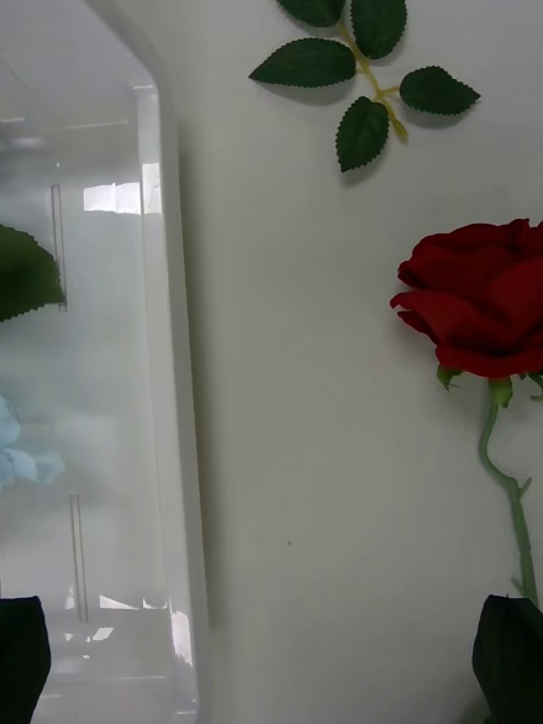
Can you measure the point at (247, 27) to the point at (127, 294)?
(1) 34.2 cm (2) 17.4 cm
(2) 17.4 cm

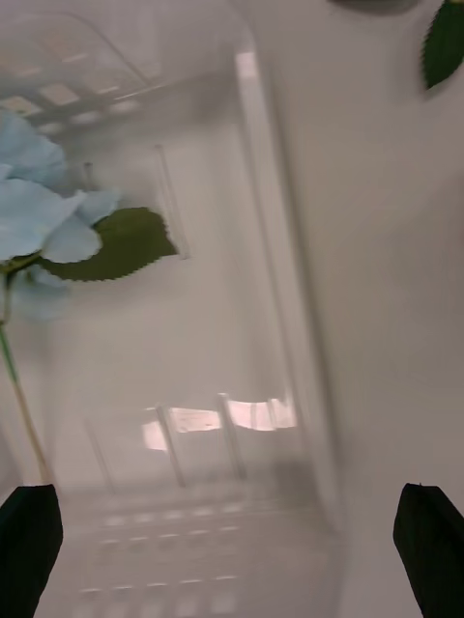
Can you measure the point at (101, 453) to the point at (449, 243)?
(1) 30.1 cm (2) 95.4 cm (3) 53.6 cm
(1) 30.1 cm

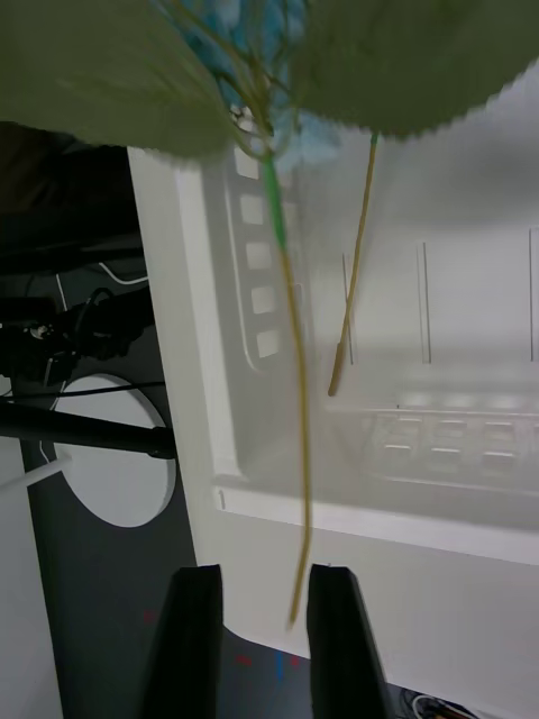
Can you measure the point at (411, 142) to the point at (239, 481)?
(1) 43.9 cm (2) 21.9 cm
(2) 21.9 cm

